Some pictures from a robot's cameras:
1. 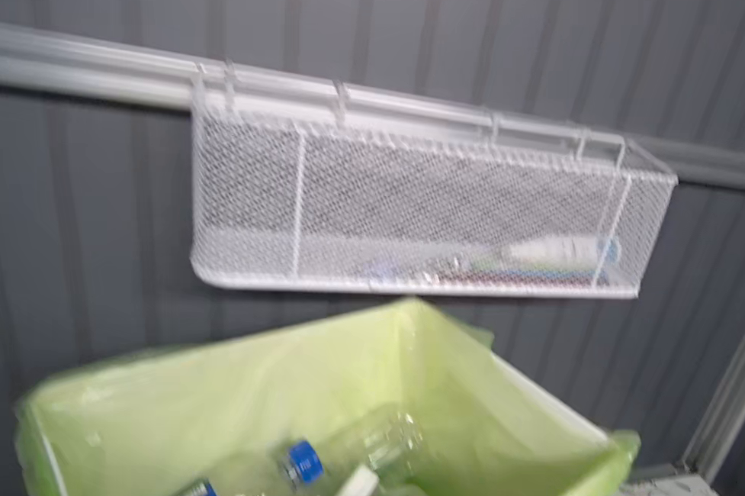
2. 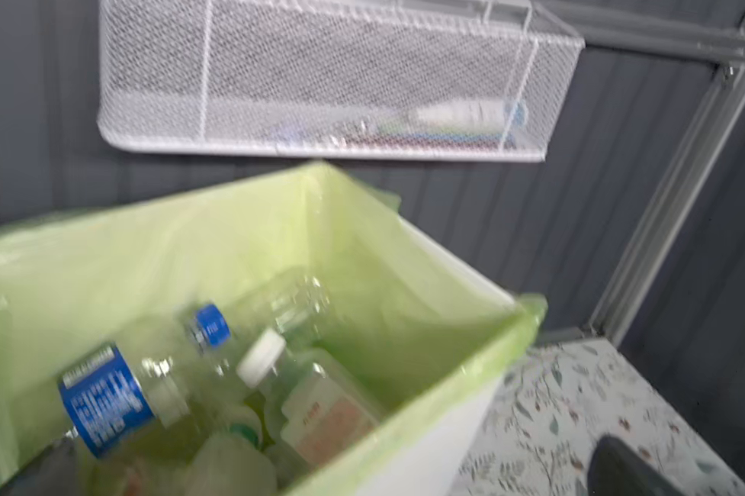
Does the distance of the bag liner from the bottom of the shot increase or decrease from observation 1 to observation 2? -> Increase
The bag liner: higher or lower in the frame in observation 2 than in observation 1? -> Higher
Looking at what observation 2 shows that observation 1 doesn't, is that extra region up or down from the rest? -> Down
